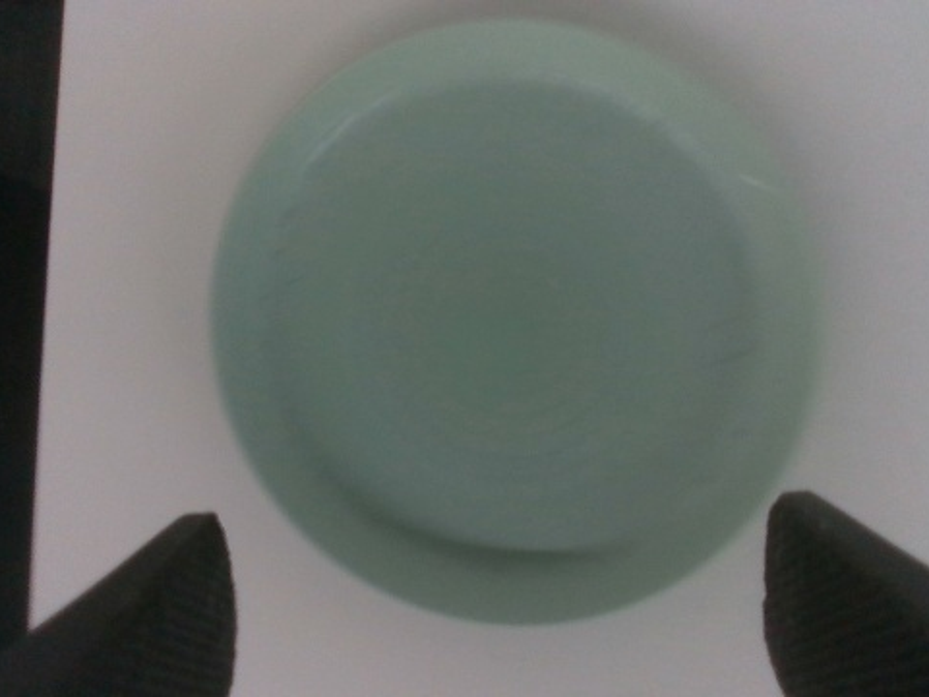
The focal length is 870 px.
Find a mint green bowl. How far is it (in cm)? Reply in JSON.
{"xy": [511, 308], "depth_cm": 28.1}
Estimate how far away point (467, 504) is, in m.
0.281
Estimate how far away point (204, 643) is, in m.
0.107
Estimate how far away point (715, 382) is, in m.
0.281
